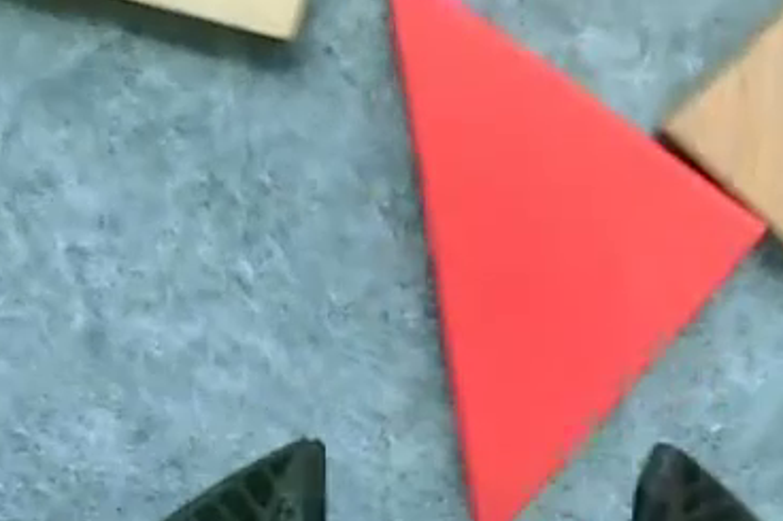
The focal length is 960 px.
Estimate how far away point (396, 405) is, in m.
0.163
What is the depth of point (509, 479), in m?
0.157
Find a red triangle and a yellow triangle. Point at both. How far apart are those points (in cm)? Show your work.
Red triangle: pixel (579, 241), depth ≈ 14.6 cm
Yellow triangle: pixel (758, 128), depth ≈ 14.0 cm
Gap across the image ≈ 2.9 cm
Depth gap = 14.6 - 14.0 = 0.6 cm
Straight-line distance = sqrt(gap across the image^2 + depth gap^2) = sqrt(2.9^2 + 0.6^2) = 3.0 cm
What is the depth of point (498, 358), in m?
0.152
